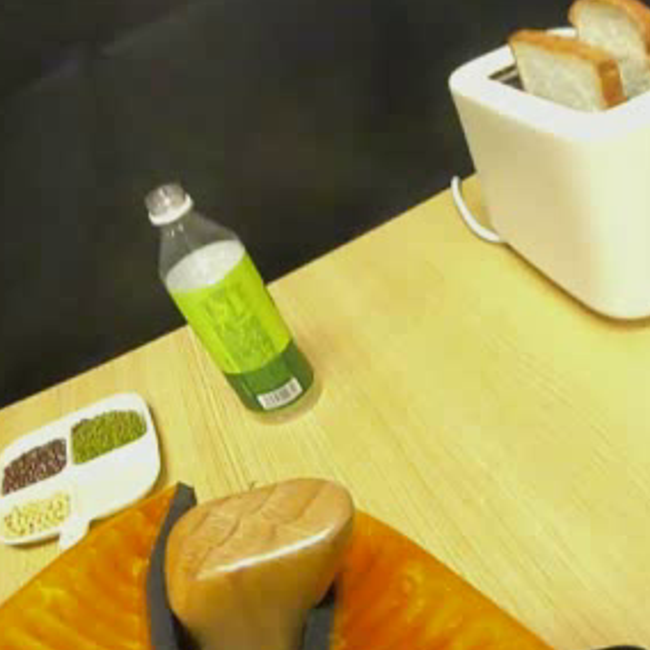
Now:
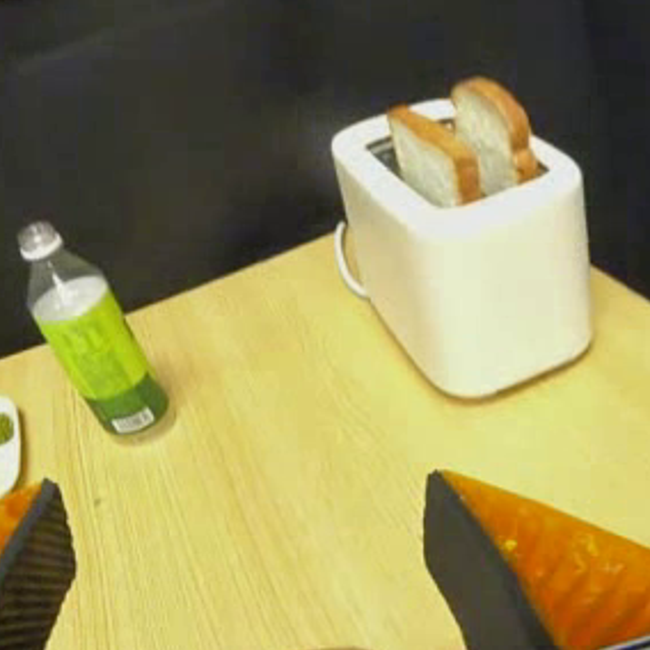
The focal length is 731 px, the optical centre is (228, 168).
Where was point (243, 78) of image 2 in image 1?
[340, 41]
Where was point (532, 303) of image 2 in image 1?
out of view
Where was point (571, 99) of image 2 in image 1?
out of view
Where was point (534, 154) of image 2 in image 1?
out of view
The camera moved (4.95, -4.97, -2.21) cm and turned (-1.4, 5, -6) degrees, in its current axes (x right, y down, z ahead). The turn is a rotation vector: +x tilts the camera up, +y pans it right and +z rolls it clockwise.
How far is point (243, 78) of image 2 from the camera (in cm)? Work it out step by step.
Match in image 1: (340, 41)
Lens distortion: too large to triangulate
Estimated depth: about 74.9 cm
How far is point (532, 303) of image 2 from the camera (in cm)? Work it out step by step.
Match in image 1: out of view, so can't triangulate
Estimated depth: about 40.9 cm
